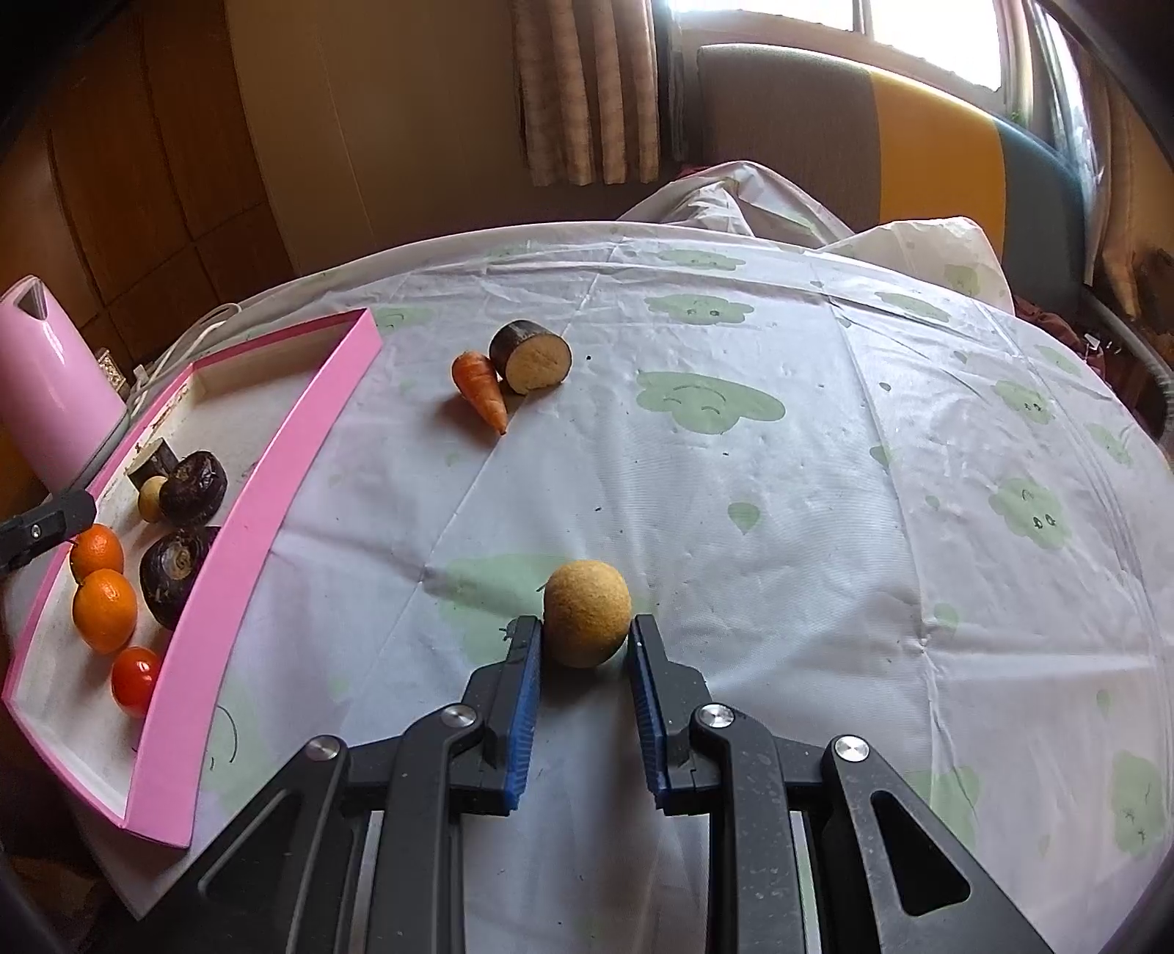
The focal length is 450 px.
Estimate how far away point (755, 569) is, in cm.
13.6
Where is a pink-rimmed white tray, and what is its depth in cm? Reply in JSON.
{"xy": [263, 402], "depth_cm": 23.7}
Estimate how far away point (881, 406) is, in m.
0.185
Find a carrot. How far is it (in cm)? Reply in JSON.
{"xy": [475, 376], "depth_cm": 19.7}
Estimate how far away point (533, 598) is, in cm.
13.7
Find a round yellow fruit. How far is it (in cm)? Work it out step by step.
Position in the image: (585, 597)
Edges: (587, 560), (587, 668)
Size in pixels = 668 - 560 = 108 px
Physical size: about 2.8 cm
Distance from the camera = focal length * physical size / size in pixels = 450 * 2.8 / 108 = 11.7 cm
